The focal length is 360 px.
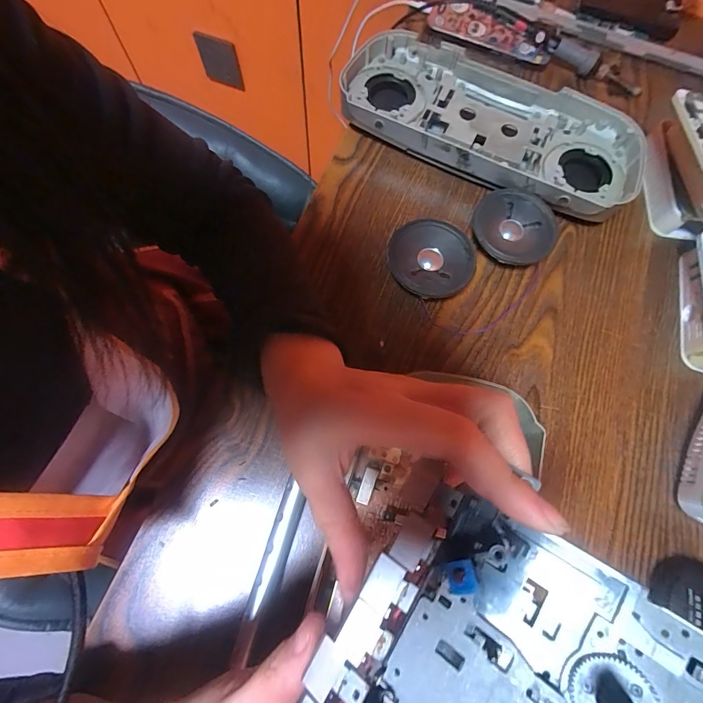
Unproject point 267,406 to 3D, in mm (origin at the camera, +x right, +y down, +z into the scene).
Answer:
(-66, 43, 282)

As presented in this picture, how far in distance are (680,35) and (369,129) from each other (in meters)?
0.367

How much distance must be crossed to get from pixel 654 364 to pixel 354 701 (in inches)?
12.90

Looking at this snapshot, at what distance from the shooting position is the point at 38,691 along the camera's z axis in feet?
0.656

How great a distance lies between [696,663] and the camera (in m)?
0.092

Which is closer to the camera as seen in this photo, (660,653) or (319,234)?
(660,653)

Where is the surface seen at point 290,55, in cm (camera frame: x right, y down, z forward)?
(-13.8, -67.3, 81.4)

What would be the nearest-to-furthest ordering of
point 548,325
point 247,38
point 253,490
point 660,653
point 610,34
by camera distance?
point 660,653, point 253,490, point 548,325, point 610,34, point 247,38

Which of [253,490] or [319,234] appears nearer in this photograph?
[253,490]

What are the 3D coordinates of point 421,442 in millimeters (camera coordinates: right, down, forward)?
(24, 31, 124)

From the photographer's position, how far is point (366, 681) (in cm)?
11.7

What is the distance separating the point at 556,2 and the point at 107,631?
2.370ft

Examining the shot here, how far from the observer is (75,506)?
0.179 meters

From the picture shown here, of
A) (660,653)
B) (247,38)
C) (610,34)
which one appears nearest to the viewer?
(660,653)

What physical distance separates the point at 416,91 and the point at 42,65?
1.006 ft

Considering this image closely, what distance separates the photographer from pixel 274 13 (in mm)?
748

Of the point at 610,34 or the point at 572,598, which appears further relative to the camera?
the point at 610,34

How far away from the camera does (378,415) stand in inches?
5.19

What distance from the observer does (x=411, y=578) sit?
0.119 metres

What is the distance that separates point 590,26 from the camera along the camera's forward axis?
386mm

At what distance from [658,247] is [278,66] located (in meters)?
0.877

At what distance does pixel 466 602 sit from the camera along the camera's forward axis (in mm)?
109
